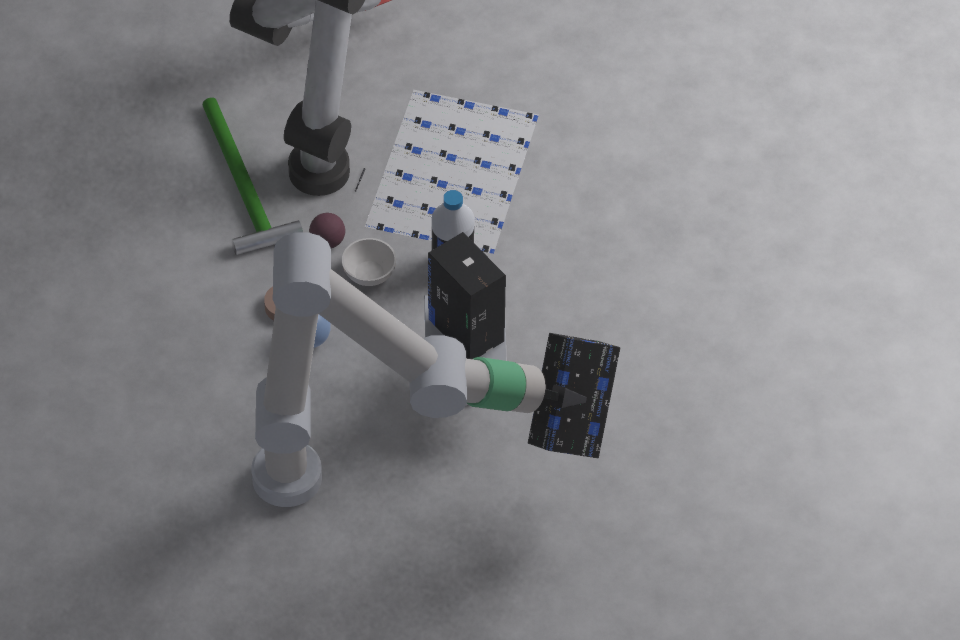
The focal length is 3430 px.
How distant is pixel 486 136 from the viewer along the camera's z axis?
5.51 m

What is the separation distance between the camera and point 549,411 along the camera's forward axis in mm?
4929

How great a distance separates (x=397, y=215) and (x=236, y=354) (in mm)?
367

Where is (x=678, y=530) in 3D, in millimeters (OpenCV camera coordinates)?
(293, 311, 5055)

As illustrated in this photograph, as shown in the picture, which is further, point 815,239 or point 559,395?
point 815,239

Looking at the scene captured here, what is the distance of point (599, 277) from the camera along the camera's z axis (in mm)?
5341

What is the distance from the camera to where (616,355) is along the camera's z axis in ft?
16.22

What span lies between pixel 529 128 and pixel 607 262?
29.9 cm

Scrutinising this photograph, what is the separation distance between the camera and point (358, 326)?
471.7 centimetres

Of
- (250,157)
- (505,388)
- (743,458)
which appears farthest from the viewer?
(250,157)

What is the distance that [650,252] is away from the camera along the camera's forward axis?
211.50 inches

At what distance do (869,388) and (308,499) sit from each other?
0.87 metres

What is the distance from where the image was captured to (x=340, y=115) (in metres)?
5.54

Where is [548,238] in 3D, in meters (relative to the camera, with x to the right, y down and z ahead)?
(0.108, -0.128, 5.387)

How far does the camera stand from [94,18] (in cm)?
566.1

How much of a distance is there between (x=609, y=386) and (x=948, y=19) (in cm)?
111.1

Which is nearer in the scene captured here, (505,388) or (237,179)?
(505,388)
